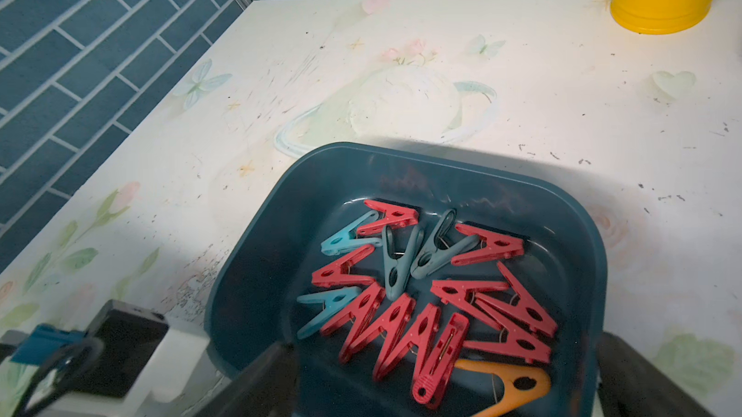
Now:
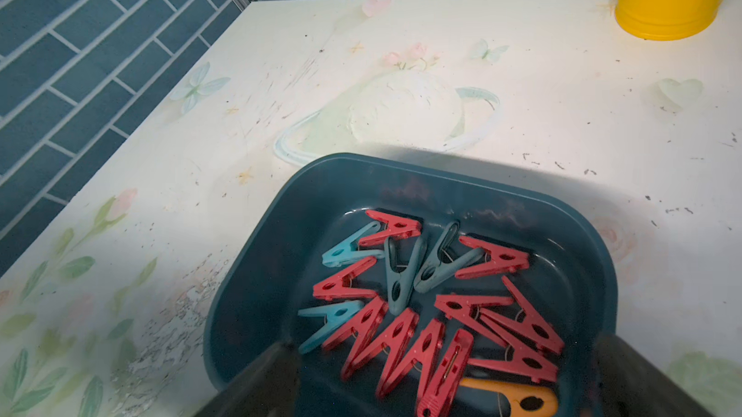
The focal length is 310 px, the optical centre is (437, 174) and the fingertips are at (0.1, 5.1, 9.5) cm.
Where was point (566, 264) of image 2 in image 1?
[560, 251]
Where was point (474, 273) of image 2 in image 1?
[470, 259]
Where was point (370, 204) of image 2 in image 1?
[368, 194]
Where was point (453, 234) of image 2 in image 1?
[449, 222]
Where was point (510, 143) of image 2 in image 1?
[507, 135]
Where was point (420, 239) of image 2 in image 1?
[417, 227]
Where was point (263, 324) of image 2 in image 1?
[263, 310]
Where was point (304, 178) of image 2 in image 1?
[303, 167]
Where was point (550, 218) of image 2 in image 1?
[545, 206]
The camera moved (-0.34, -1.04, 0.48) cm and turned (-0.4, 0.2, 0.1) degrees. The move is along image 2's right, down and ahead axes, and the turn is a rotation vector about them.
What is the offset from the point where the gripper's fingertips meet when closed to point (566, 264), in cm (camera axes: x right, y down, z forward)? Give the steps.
Match in image 1: (560, 251)
Lens distortion: small, but non-square pixels can throw off triangulation
Estimated depth ≈ 22.8 cm
Right of the camera ≈ 9.5 cm
Down from the camera ≈ 6.2 cm
From the fingertips = (right, down, depth) − fingertips = (9.5, 6.2, 22.8) − (0.1, 5.1, 9.5) = (9.4, 1.1, 13.3) cm
Between the fingers? no
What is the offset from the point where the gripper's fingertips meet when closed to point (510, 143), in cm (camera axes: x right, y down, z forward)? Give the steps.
Match in image 1: (507, 135)
Lens distortion: small
Without the rotation = (507, 135) rotated by (0.4, -0.2, -0.1) degrees = (506, 133)
Parallax in y = 133 − 143 = -10 px
Pixels from centre = 133 − 174 = -41 px
Depth = (focal length × move down − pixels from centre × move ahead) / parallax = (310 × (-1.04) − (-41) × 0.48) / (-10) = (-322.4 − (-19.68)) / (-10) = -302.72 / (-10) = 30.3 cm
Right of the camera ≈ 7.1 cm
Down from the camera ≈ -2.8 cm
From the fingertips = (right, down, depth) − fingertips = (7.1, -2.8, 30.3) − (0.1, 5.1, 9.5) = (7.0, -7.9, 20.8) cm
Between the fingers? no
